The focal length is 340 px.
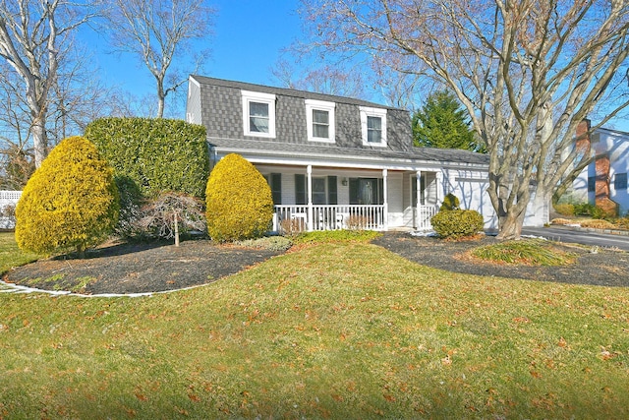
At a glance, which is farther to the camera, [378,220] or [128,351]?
[378,220]

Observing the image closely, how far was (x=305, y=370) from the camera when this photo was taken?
3.26 m

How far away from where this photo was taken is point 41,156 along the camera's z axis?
1597 cm

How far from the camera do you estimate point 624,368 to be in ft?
10.6

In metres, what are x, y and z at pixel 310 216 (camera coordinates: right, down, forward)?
(-0.15, 0.24, 11.99)

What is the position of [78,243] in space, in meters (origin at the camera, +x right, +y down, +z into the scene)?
(-5.32, 0.75, 7.76)

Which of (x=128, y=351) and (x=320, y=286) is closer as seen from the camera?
(x=128, y=351)

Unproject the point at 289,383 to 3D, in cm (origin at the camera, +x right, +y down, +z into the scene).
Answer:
(-22, 153, 304)

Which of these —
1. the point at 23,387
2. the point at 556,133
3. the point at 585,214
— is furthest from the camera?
the point at 585,214

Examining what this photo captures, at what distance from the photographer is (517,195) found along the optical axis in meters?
9.81

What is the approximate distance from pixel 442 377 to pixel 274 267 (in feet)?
13.6

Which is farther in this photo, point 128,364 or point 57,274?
point 57,274

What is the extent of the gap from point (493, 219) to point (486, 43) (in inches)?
374

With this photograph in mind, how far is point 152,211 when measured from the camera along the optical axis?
952 cm

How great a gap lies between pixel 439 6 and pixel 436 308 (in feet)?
26.5

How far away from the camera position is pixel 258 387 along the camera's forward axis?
2.98 meters

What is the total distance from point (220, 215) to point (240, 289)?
4199 millimetres

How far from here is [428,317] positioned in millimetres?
4316

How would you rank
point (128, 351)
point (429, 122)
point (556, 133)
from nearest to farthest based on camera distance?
point (128, 351)
point (556, 133)
point (429, 122)

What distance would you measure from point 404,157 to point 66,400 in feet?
42.0

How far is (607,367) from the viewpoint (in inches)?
129

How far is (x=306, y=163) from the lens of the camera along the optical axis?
12.0 m

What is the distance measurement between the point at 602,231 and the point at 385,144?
31.2 feet
